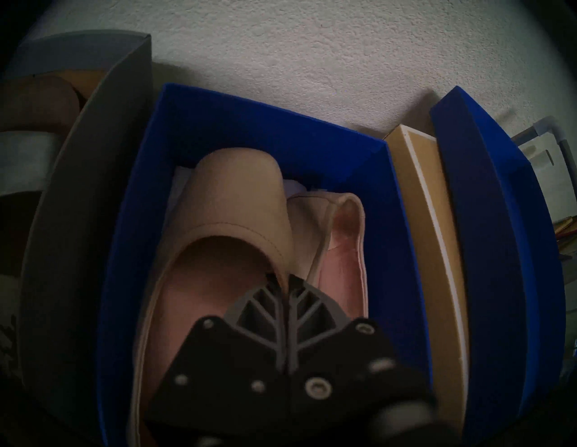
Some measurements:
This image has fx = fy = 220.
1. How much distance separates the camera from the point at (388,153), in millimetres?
about 164 millimetres
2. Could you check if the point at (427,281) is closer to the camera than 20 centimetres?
yes
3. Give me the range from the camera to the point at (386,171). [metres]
about 0.163 metres
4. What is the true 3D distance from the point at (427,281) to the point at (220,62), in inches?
about 9.2 inches
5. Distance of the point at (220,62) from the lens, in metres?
about 0.172 metres
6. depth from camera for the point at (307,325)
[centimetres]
about 8.9 centimetres
